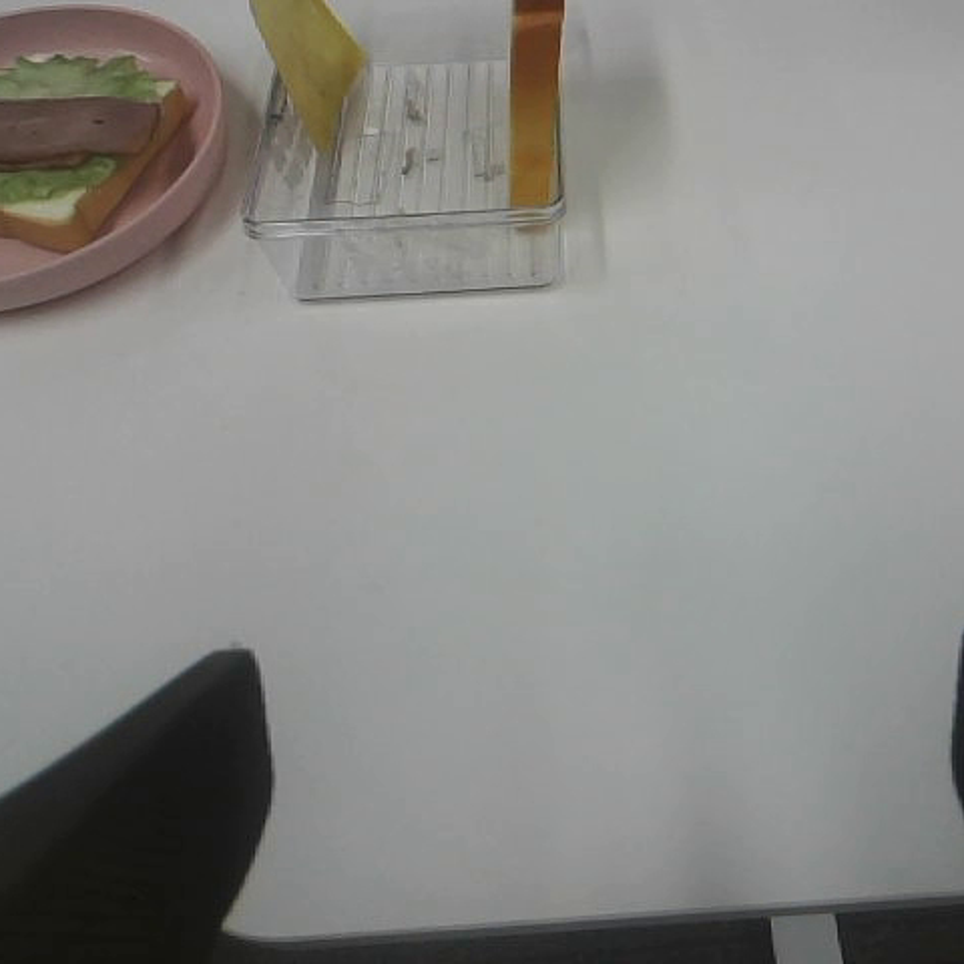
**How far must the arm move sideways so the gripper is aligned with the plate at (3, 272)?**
Left by 25.8 cm.

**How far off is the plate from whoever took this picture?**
45.2 cm.

